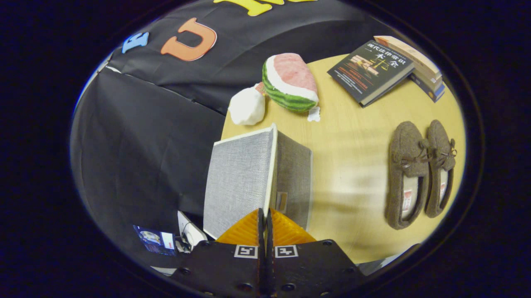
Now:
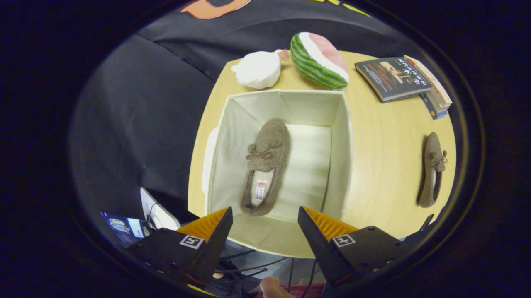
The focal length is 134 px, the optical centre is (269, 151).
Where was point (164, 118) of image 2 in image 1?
[192, 153]
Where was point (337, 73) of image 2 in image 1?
[299, 96]
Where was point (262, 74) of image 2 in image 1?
[246, 114]
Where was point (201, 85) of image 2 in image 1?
[217, 121]
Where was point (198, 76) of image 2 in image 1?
[212, 114]
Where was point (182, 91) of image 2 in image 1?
[202, 129]
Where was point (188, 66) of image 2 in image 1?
[200, 106]
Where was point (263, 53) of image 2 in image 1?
[244, 92]
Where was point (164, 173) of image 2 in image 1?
[198, 199]
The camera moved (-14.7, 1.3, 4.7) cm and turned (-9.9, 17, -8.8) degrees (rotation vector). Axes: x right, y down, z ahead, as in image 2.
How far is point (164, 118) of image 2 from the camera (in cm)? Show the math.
In image 1: (192, 153)
Lens distortion: too large to triangulate
Estimated depth ~ 61.0 cm
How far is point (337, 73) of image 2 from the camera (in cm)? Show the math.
In image 1: (299, 96)
Lens distortion: too large to triangulate
Estimated depth ~ 23.3 cm
